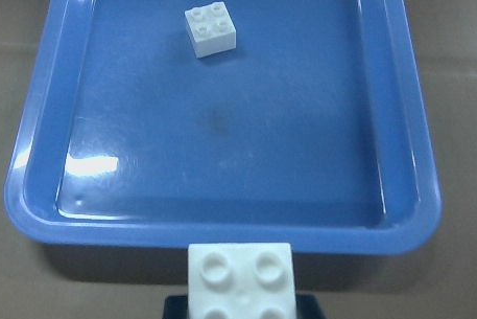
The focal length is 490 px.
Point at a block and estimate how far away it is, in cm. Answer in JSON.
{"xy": [240, 281], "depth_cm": 14.6}
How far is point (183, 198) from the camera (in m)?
0.323
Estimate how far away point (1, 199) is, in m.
0.330
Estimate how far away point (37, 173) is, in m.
0.315
